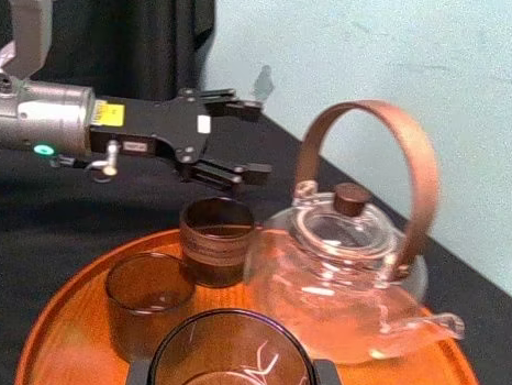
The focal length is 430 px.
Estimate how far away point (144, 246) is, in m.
0.434
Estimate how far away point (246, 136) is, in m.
0.711
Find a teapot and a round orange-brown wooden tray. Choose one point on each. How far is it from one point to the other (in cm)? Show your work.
Teapot: at (330, 270), depth ≈ 30.6 cm
Round orange-brown wooden tray: at (71, 369), depth ≈ 31.5 cm
Offset in the image plane ≈ 20.0 cm
Depth offset = 31.5 − 30.6 = 0.9 cm
Distance = √(offset in the image plane² + depth offset²) = √(20.0² + 0.9²) = 20.0 cm
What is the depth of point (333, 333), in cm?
30.9
